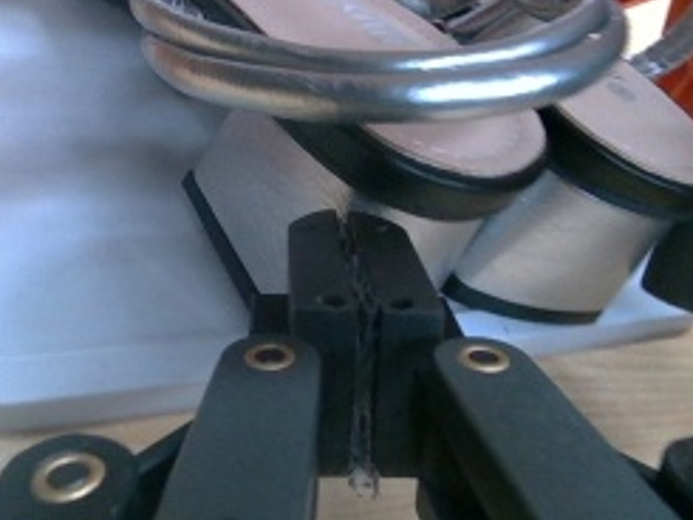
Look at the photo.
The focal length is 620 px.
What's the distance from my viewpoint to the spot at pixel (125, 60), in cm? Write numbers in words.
sixteen centimetres

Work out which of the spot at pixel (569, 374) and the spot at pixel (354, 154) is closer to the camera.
the spot at pixel (354, 154)

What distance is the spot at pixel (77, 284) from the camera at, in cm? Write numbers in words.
twelve centimetres

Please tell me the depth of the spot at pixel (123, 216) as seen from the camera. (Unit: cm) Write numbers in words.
thirteen centimetres

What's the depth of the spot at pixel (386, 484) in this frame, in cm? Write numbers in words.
thirteen centimetres

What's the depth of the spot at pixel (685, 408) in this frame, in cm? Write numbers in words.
nineteen centimetres

